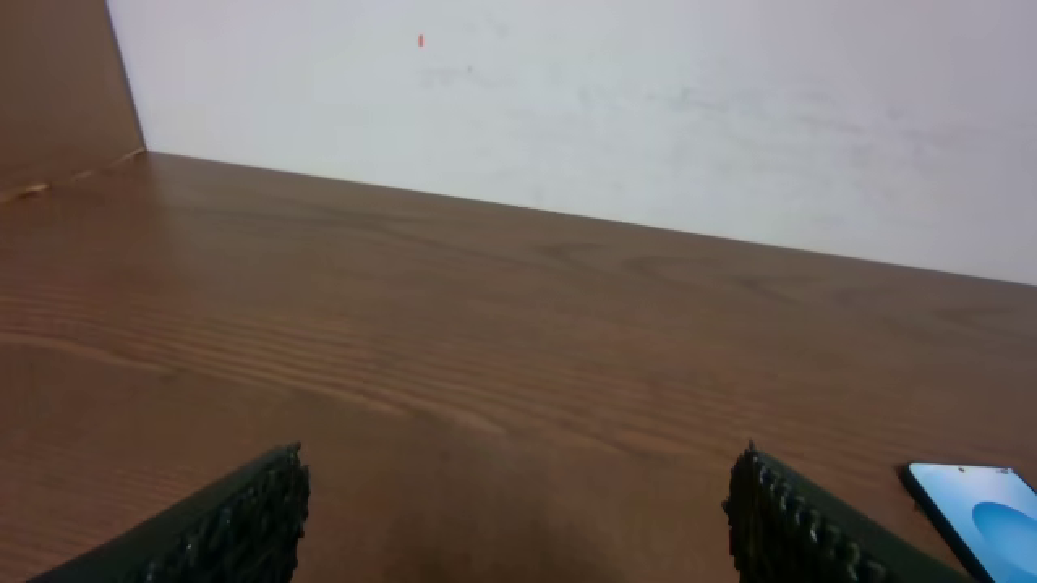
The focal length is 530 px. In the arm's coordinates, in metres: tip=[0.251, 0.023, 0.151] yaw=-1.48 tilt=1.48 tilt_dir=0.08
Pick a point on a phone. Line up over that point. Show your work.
Phone: pixel (977, 501)
Where the gripper would land: below the image
Offset right in the image ≈ 0.284 m
Offset up in the image ≈ 0.132 m
Image right, in the arm's axes = (cos(yaw), sin(yaw)) = (cos(-1.48), sin(-1.48)) = (0.091, -0.996)
Image up, in the arm's axes = (-sin(yaw), cos(yaw)) = (0.996, 0.091)
Move = offset right × image right + offset up × image up = 0.284 × (0.091, -0.996) + 0.132 × (0.996, 0.091) = (0.157, -0.271) m
Target = tip + move = (0.251, 0.023) + (0.157, -0.271) = (0.408, -0.248) m
Distance to move = √(0.157² + (-0.271)²) = 0.313 m
Lined up before the move (within 0.02 m)? 0.313 ≥ 0.02, so no
